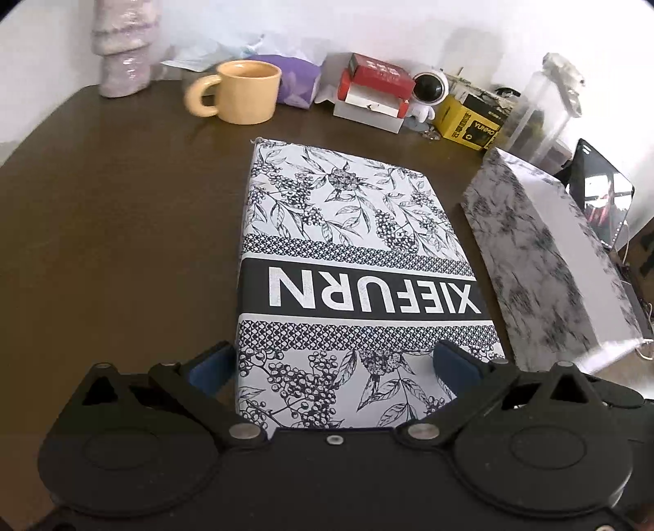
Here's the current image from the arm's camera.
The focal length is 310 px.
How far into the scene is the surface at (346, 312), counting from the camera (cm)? Close to 13.8 centimetres.
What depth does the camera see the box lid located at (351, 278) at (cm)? It's about 14.7 centimetres away.
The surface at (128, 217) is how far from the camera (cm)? It's roughly 24.0 centimetres from the lens.
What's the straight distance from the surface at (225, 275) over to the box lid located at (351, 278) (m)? ~0.132 metres
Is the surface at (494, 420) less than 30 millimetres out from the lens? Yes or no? no
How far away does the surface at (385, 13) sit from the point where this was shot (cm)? It's about 38.7 centimetres away.
